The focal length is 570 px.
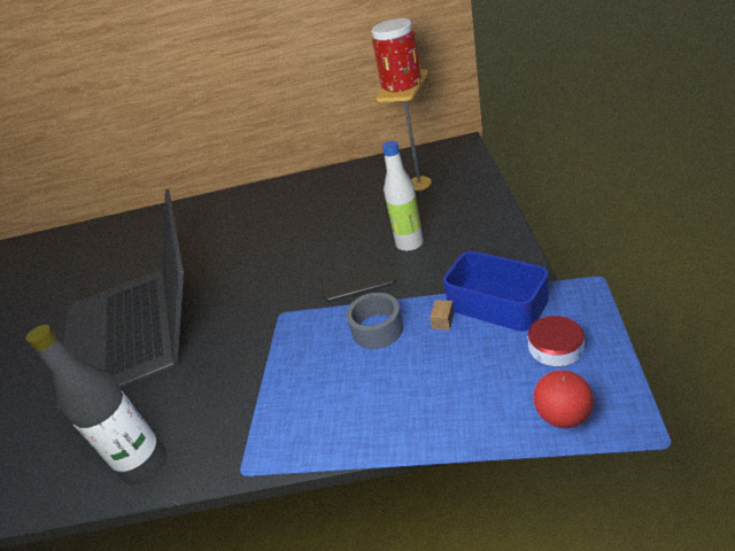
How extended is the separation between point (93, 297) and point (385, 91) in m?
0.79

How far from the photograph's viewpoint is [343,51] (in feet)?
4.52

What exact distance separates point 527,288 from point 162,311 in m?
0.74

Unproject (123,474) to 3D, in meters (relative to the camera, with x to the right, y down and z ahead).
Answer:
(-0.371, 0.303, 0.868)

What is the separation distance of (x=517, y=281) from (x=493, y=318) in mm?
97

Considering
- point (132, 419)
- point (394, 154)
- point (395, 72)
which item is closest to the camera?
point (132, 419)

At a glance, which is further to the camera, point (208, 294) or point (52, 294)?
point (52, 294)

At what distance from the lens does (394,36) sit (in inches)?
44.19

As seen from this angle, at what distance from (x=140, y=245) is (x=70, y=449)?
60.6 centimetres

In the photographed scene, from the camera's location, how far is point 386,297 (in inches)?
40.32

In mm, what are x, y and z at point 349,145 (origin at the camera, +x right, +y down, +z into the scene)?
(-48, -349, 1530)

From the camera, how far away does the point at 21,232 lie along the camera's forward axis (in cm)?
161.8

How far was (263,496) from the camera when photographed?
2.783ft

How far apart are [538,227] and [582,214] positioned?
19.2cm

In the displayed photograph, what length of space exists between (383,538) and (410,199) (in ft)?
2.92

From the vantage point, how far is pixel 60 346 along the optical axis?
0.74 m

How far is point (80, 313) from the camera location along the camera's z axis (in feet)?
4.09

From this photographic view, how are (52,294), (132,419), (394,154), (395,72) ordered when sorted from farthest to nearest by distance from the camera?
1. (52,294)
2. (395,72)
3. (394,154)
4. (132,419)

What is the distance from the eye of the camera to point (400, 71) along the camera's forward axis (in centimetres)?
116.3

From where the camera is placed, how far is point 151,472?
88.3cm

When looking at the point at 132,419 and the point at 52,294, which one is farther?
the point at 52,294

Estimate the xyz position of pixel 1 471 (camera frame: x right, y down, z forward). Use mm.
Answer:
(-617, 330, 964)
